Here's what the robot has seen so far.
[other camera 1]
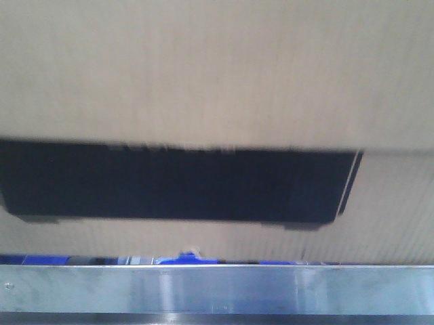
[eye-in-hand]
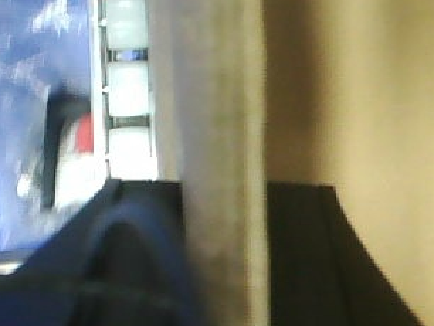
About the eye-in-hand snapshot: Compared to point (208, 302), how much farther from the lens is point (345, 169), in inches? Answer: 9.3 inches
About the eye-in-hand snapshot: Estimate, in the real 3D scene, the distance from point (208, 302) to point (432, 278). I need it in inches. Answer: 10.9 inches
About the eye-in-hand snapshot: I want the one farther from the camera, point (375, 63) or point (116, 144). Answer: Point (116, 144)
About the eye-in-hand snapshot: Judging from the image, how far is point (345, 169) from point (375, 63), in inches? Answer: 2.0 inches
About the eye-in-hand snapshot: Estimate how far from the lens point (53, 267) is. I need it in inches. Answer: 3.5 inches
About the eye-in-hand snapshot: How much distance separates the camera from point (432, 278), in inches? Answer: 13.5 inches
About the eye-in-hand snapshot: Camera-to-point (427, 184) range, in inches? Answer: 13.2 inches
